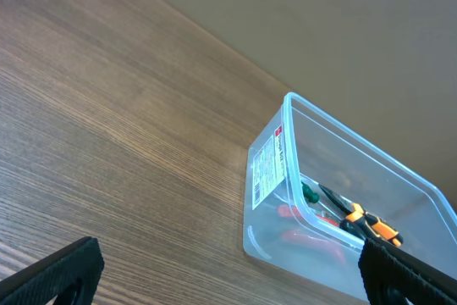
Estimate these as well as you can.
Question: Is the white label @ column 269, row 163 leftward or rightward of the gripper? Answer in JSON.
Answer: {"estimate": "right"}

Question: Which side of the fingers is the container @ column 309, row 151 on, and how far over? (Unit: cm) Answer in JSON. Count left as positive.
Answer: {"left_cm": -10.6}

Question: how far in front of the tool tip is the white label @ column 269, row 163, along the approach
(Unit: cm) Answer in JSON.
Answer: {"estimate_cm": 18.7}

Question: What's the remaining forward stroke to the container? (Unit: cm) Answer in JSON.
Answer: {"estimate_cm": 27.6}

